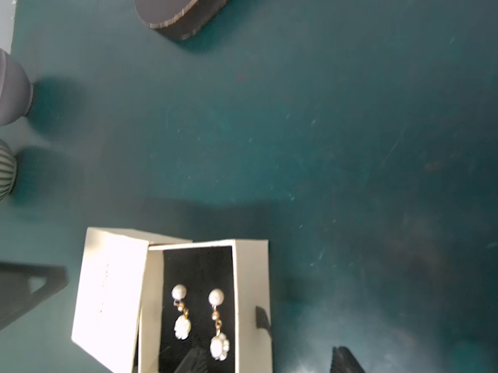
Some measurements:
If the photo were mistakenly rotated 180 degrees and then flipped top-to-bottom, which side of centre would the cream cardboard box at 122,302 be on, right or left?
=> Right
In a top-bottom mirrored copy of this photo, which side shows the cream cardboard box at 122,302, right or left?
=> Left
